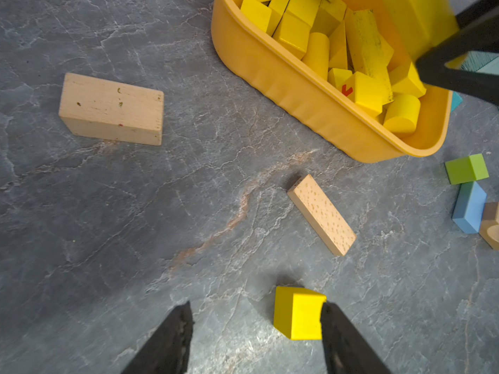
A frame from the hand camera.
<question>i need to know: does the green block seen at x=466, y=169 go farther from the camera or closer to the camera when it's moved to the yellow block seen at x=298, y=306?</question>
<answer>closer</answer>
<question>To get to the green block seen at x=466, y=169, which way along the depth axis does the yellow cube seen at x=258, y=13 move, closer to the camera or farther from it?</question>
<answer>farther</answer>
<question>Does the yellow block seen at x=298, y=306 appear to the left or to the right of the green block seen at x=466, y=169 in the frame?</question>
<answer>left</answer>
<question>The chunkier tan block seen at x=307, y=195 is the target. Which way does the green block seen at x=466, y=169 have to move in the image to reach it, right or left?</question>
<answer>left</answer>
<question>In the photo, is the yellow cube seen at x=258, y=13 right or left of the green block seen at x=466, y=169?</question>
<answer>left</answer>
